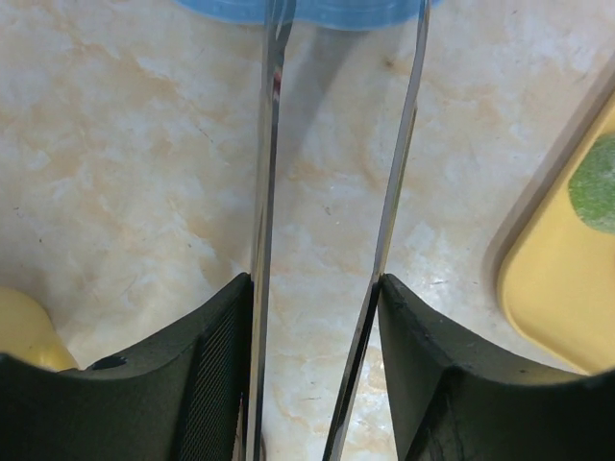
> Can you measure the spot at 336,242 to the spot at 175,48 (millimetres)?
130 millimetres
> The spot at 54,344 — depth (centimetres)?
20.4 centimetres
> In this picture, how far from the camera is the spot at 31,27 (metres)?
0.205 metres
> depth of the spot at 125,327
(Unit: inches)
9.1 inches
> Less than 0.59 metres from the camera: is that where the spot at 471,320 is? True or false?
true
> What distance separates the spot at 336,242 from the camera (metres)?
0.228 metres
